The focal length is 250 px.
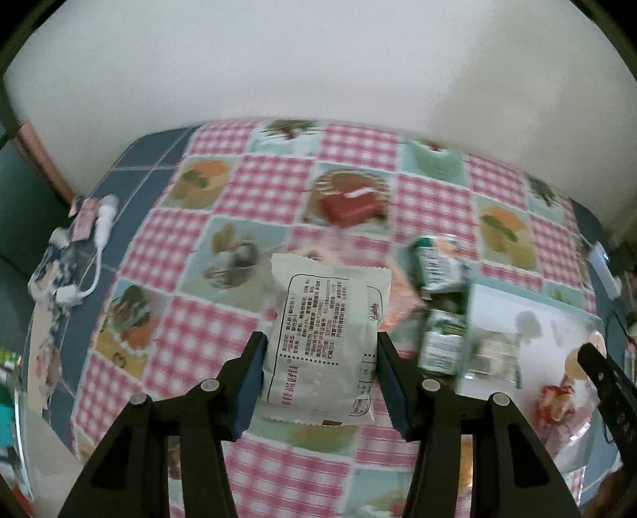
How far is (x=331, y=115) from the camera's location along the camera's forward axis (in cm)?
41.3

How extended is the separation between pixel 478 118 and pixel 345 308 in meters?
0.443

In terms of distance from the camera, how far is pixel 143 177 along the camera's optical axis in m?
0.404

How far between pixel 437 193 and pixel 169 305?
394mm

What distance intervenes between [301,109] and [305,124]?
58 millimetres

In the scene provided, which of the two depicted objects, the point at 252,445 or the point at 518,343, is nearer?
the point at 252,445

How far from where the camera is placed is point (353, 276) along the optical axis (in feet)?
0.399

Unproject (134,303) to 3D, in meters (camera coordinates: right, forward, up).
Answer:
(-0.248, 0.267, -0.056)

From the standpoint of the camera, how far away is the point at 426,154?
0.353 m

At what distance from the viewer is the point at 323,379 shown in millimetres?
94

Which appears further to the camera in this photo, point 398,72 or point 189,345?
point 398,72

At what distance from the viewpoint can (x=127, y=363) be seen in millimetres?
226

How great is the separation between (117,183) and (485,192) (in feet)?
2.379

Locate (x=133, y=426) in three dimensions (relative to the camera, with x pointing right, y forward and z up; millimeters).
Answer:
(-55, 46, -48)

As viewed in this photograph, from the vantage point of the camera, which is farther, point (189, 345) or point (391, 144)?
point (391, 144)

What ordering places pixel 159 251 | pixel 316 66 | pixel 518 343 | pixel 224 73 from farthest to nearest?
pixel 224 73, pixel 316 66, pixel 159 251, pixel 518 343

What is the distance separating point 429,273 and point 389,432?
0.548 feet

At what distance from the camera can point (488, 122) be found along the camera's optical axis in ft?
1.058

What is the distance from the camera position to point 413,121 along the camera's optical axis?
0.377m

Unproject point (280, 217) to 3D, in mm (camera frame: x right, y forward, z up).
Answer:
(-49, 321, 55)

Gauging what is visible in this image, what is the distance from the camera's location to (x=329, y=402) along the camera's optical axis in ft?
0.300

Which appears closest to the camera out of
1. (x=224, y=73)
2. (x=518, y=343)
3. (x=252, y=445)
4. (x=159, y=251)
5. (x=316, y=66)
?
(x=252, y=445)

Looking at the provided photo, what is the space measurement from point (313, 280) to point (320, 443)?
17.7 centimetres
